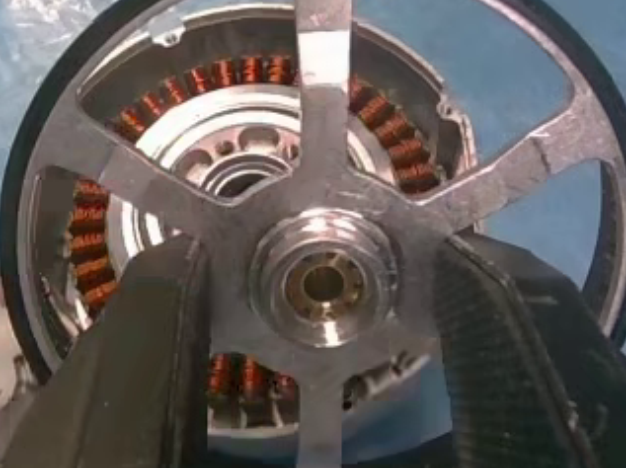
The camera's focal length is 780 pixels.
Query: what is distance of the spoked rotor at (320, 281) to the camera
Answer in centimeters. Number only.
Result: 9.9
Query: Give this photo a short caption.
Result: Gripper holding a spoked metal wheel
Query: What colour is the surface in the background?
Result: Mostly blue
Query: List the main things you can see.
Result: Spoked metal wheel, copper coils, dark gripper fingers
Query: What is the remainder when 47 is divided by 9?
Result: The remainder is 2, because 9 times 5 is 45.
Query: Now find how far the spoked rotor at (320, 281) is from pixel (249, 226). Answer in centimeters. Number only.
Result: 1.2
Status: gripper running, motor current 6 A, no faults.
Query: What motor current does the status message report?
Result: 6 A
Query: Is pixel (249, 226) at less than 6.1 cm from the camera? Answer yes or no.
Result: No
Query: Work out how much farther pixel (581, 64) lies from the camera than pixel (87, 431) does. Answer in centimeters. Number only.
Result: 3.3
